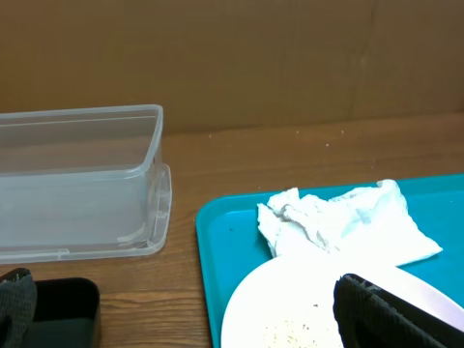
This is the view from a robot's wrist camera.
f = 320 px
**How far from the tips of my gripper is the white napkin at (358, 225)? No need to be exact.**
Approx. 28 centimetres

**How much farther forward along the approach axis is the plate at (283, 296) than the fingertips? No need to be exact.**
Approx. 12 centimetres

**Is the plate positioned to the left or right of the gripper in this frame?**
Right

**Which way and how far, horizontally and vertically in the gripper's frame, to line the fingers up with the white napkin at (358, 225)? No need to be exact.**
Right by 17 centimetres / down by 11 centimetres

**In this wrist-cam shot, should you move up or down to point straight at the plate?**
Down

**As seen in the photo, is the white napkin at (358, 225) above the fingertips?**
Yes

